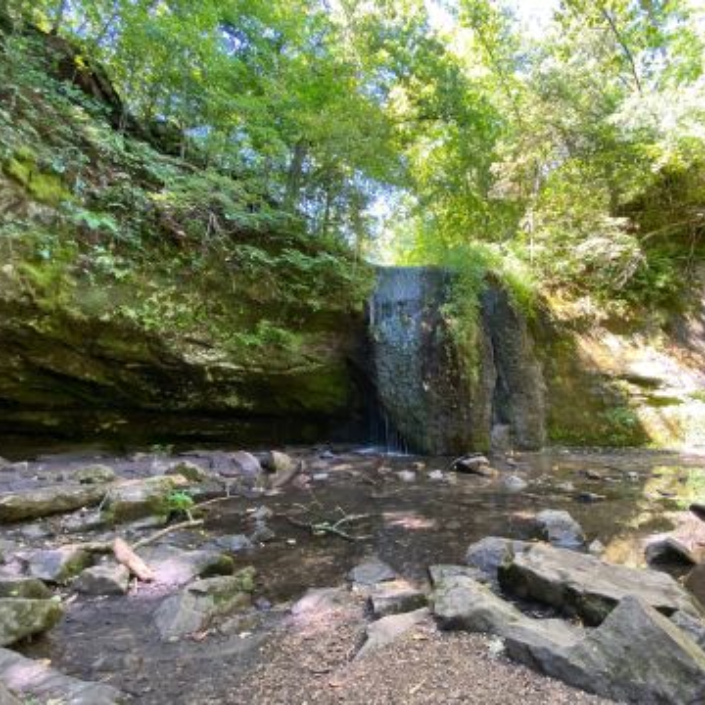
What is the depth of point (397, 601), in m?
2.91
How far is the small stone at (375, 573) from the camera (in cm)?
358.6
